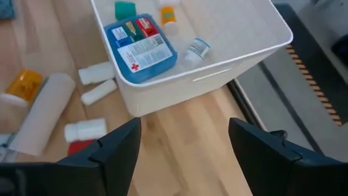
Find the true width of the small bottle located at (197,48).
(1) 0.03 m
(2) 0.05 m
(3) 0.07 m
2
